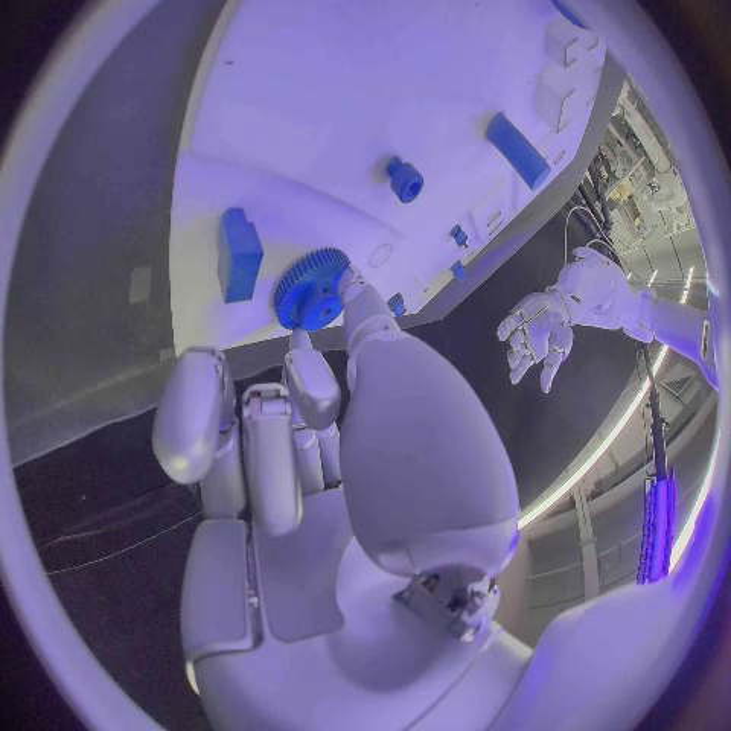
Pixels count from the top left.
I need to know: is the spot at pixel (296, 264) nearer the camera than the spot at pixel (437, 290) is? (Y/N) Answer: Y
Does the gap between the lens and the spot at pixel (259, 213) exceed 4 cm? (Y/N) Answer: Y
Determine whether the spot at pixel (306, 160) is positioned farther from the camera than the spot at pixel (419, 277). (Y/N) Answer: N
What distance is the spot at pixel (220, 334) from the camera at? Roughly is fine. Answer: 12 cm
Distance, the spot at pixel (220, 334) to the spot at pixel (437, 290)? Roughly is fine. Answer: 35 cm
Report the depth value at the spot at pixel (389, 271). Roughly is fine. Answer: 19 cm
